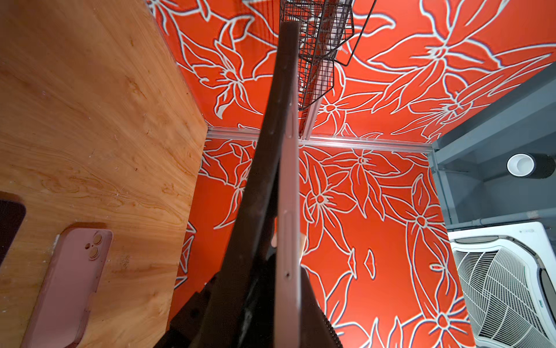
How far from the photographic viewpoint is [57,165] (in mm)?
241

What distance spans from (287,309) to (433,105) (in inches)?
30.70

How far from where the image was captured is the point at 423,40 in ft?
1.456

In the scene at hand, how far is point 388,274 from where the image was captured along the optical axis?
0.664m

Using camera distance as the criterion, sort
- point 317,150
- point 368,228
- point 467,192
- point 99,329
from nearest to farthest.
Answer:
point 99,329 → point 368,228 → point 317,150 → point 467,192

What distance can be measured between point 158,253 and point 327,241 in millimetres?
517

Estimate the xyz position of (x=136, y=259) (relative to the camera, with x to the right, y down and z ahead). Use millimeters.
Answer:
(-293, 172, 393)

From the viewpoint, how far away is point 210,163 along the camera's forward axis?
0.780m

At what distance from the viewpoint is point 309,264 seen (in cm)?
66.6

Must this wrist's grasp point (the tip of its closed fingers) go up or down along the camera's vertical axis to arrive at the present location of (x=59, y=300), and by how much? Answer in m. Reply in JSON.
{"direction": "down", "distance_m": 0.108}

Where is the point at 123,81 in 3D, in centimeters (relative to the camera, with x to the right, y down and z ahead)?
(-27.1, -13.9, 33.5)

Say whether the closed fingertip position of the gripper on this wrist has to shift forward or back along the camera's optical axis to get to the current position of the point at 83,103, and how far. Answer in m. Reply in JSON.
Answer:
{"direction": "forward", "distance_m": 0.173}

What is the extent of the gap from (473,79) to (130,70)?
81.4cm

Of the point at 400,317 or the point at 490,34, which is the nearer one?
the point at 490,34

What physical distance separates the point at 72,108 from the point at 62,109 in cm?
1.2

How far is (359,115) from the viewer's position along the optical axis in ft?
2.269

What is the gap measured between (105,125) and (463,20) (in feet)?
2.287

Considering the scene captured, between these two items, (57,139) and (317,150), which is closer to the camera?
(57,139)

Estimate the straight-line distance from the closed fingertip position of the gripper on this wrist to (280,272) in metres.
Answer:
0.034

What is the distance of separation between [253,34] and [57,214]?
1.519ft

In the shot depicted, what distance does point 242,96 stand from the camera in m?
0.641

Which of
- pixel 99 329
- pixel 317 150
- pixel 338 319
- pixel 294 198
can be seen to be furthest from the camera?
pixel 317 150

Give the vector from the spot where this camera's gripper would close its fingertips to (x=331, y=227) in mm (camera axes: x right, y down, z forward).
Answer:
(184, 152, 619)

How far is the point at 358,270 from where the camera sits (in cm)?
66.5

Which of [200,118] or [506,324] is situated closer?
[200,118]

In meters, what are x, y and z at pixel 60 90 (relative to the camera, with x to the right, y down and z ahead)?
(-0.272, -0.089, 0.240)

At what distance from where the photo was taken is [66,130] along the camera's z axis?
0.817 ft
